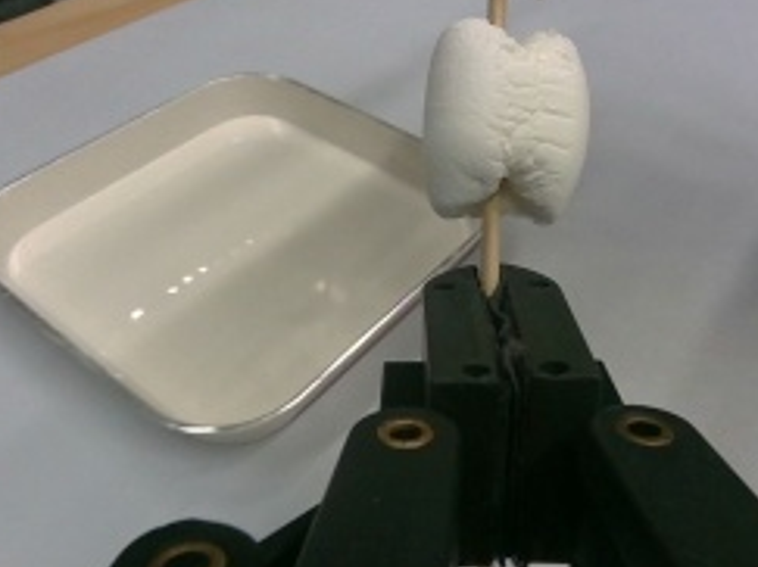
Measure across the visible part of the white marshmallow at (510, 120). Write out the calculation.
Real size ≈ 2.7 cm
Opposite edges: (425, 115), (586, 126)
Size in pixels = √((586 − 425)² + (126 − 115)²) = 161 px
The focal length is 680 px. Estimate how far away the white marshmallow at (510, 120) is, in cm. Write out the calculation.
Depth = focal length × real size / size in pixels = 680 × 2.7 / 161 = 11.4 cm
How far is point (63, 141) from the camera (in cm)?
30.0
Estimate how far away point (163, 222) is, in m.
0.26
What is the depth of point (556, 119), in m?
0.11
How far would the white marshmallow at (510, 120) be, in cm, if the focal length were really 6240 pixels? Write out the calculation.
Depth = focal length × real size / size in pixels = 6240 × 2.7 / 161 = 104.6 cm
